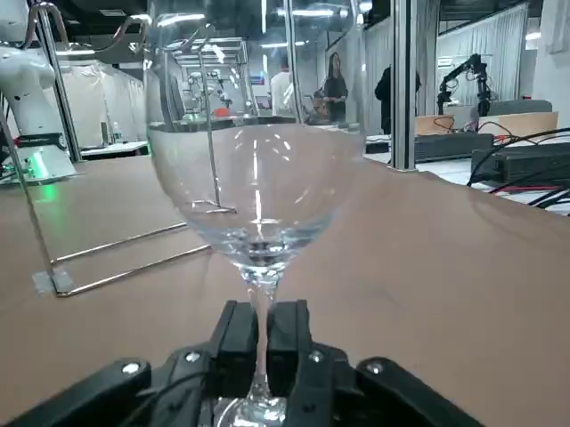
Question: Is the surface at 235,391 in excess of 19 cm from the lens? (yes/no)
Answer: No.

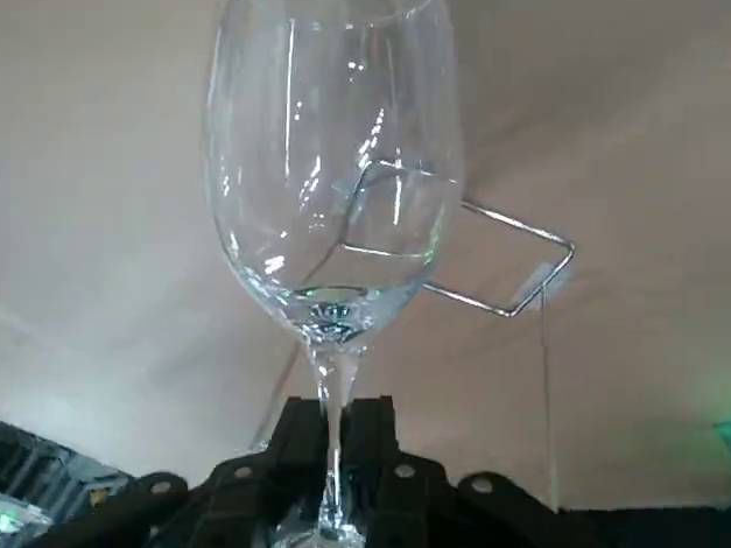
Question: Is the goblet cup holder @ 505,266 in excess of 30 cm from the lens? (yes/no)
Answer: Yes.

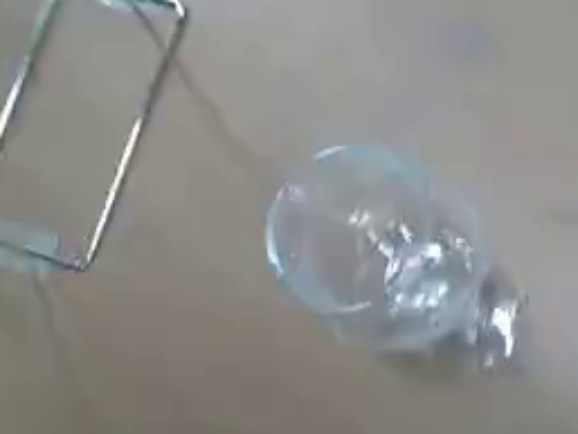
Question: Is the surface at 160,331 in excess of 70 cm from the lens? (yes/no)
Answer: No.

